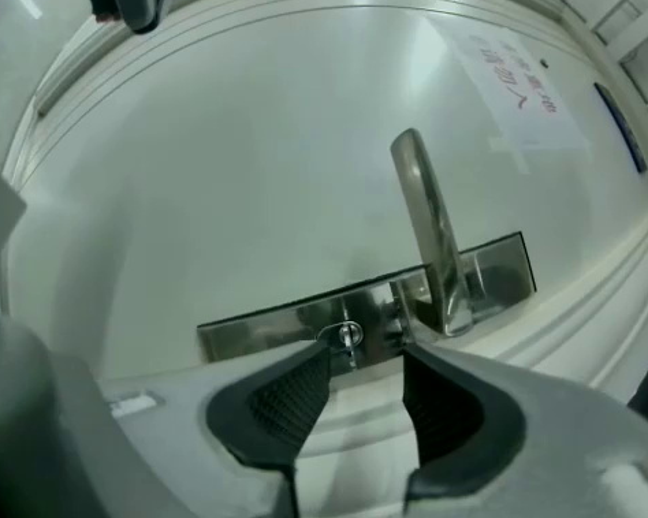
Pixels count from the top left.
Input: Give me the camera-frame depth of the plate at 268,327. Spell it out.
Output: Seventeen centimetres.
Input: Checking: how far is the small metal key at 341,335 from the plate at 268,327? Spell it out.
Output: Six centimetres.
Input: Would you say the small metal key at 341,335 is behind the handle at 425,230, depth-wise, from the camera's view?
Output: Yes.
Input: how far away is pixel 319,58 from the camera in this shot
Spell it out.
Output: Nineteen centimetres.
